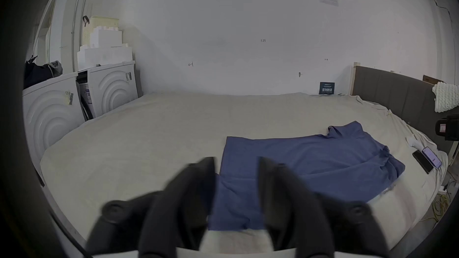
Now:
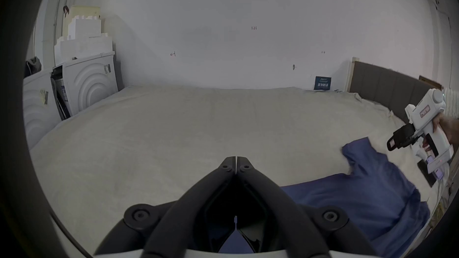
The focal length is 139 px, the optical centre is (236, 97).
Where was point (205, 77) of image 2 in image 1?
[220, 85]
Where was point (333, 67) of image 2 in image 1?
[336, 73]
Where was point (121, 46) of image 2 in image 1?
[140, 56]
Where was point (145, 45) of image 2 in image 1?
[164, 55]
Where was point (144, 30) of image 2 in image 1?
[163, 42]
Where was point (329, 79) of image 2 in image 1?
[333, 84]
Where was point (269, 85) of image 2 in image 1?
[278, 91]
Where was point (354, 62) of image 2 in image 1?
[356, 67]
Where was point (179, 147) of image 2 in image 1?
[207, 138]
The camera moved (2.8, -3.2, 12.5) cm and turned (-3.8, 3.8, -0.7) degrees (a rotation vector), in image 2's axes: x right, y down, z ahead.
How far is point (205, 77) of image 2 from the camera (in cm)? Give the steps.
In image 1: (220, 85)
Lens distortion: small
Without the rotation = (220, 85) rotated by (3.8, -3.8, 0.7) degrees = (211, 75)
Shift in x = 211 - 205 = 6 px, too small to triangulate
Estimated depth ~ 108.8 cm
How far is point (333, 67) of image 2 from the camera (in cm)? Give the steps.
In image 1: (336, 73)
Lens distortion: too large to triangulate
Estimated depth ~ 103.4 cm
